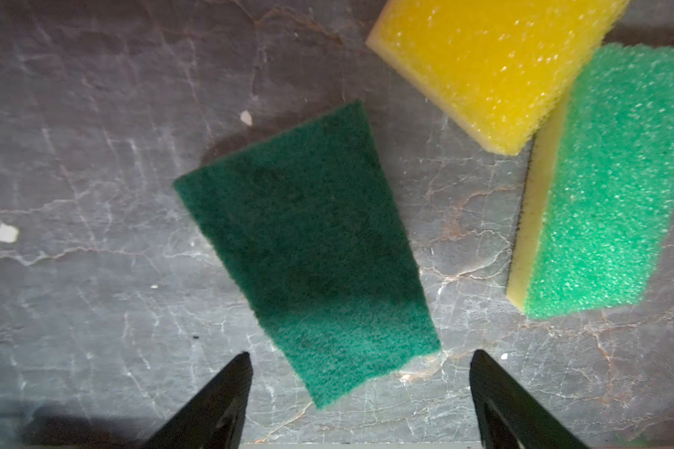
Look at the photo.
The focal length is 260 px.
direction to move the yellow sponge @ (493,54) to reach the green sponge @ (291,207), left or right: left
Sliding the green sponge @ (291,207) over to the yellow sponge @ (493,54) would move it in the image in this vertical direction: up.
